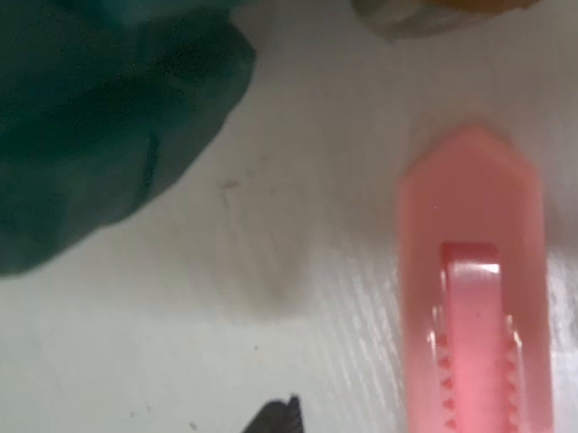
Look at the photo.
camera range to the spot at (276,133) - 10cm.
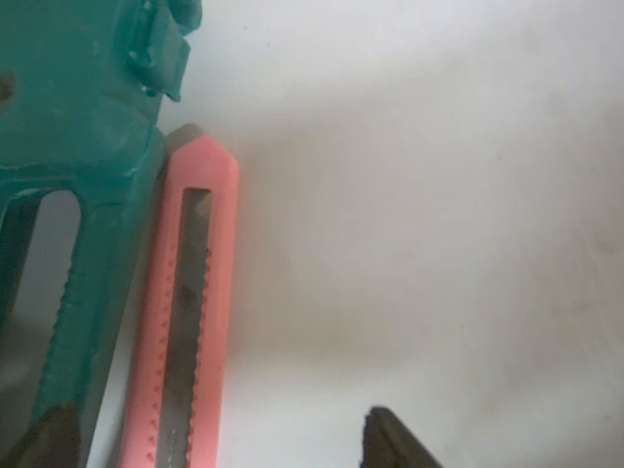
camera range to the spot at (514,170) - 15cm.
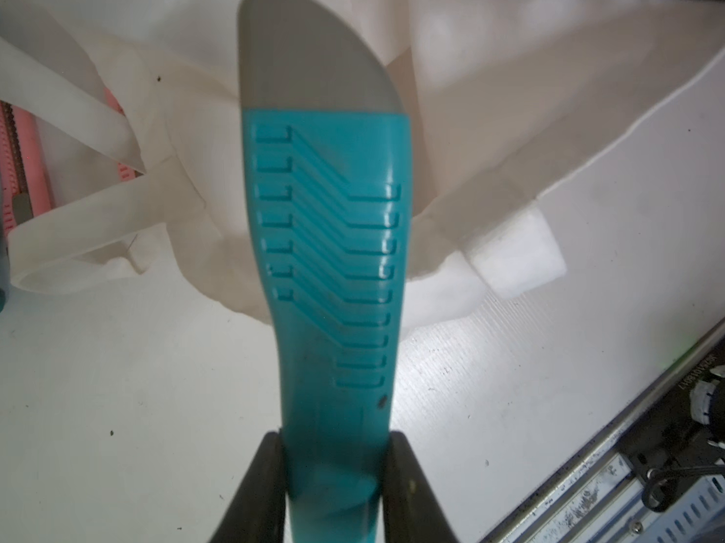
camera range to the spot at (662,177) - 32cm.
